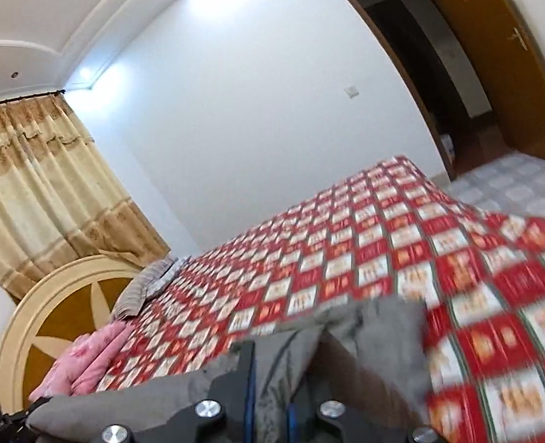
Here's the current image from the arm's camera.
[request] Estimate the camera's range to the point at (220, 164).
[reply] Around 2.36m
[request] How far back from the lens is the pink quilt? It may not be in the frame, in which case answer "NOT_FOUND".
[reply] Around 0.96m
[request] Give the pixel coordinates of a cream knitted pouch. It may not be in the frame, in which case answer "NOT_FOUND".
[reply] NOT_FOUND
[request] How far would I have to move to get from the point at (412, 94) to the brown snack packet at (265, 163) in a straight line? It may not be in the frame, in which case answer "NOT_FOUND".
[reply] NOT_FOUND
